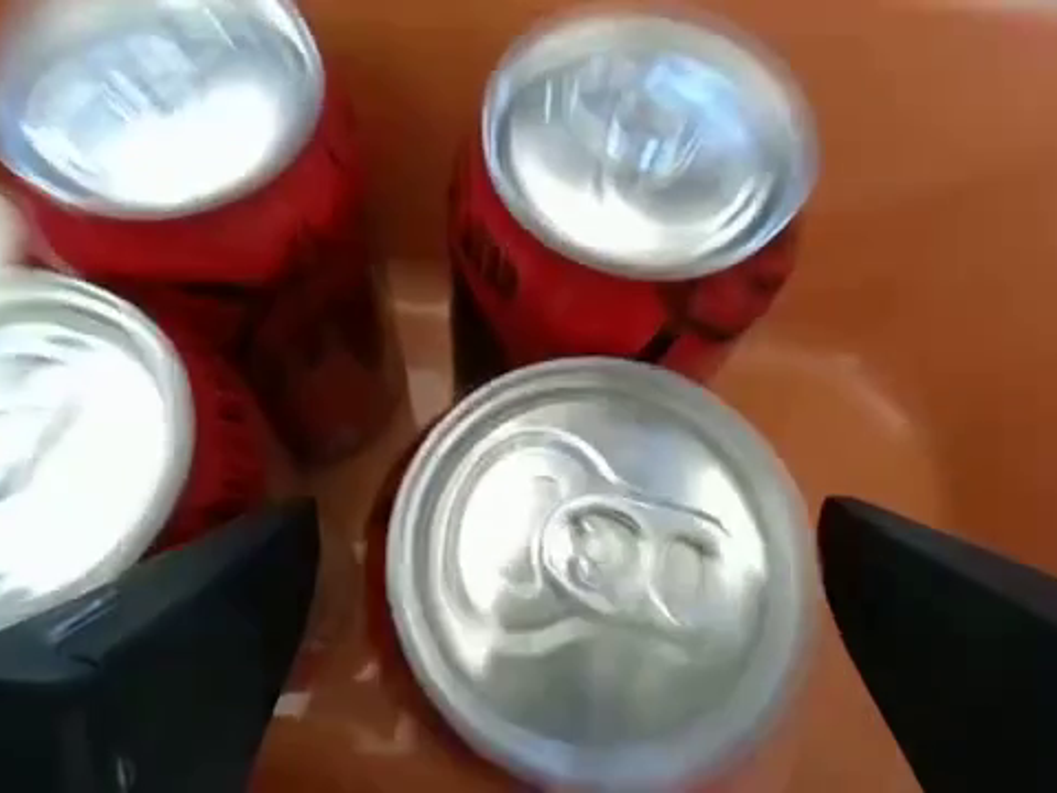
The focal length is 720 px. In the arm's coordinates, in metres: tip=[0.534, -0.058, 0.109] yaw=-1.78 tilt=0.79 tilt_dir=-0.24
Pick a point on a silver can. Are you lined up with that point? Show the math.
Silver can: at (602, 562)
Where the gripper would land if it went straight down: (545, 527)
Offset right in the image ≈ 0.005 m
Offset up in the image ≈ -0.008 m
Image right, in the arm's axes = (cos(yaw), sin(yaw)) = (cos(-1.78), sin(-1.78)) = (-0.208, -0.978)
Image up, in the arm's axes = (-sin(yaw), cos(yaw)) = (0.978, -0.208)
Move = offset right × image right + offset up × image up = 0.005 × (-0.208, -0.978) + (-0.008) × (0.978, -0.208) = (-0.009, -0.003) m
New position = tip + move = (0.534, -0.058) + (-0.009, -0.003) = (0.525, -0.061) m
Distance to move = √((-0.009)² + (-0.003)²) = 0.009 m
Lined up (within 0.02 m)? 0.009 < 0.02, so yes
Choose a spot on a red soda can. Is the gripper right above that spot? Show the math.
Red soda can: at (628, 194)
Where the gripper would land if it went straight down: (545, 527)
Offset right in the image ≈ 0.014 m
Offset up in the image ≈ 0.052 m
Image right, in the arm's axes = (cos(yaw), sin(yaw)) = (cos(-1.78), sin(-1.78)) = (-0.208, -0.978)
Image up, in the arm's axes = (-sin(yaw), cos(yaw)) = (0.978, -0.208)
Move = offset right × image right + offset up × image up = 0.014 × (-0.208, -0.978) + 0.052 × (0.978, -0.208) = (0.048, -0.025) m
New position = tip + move = (0.534, -0.058) + (0.048, -0.025) = (0.582, -0.083) m
Distance to move = √(0.048² + (-0.025)²) = 0.054 m
Lined up (within 0.02 m)? 0.054 ≥ 0.02, so no
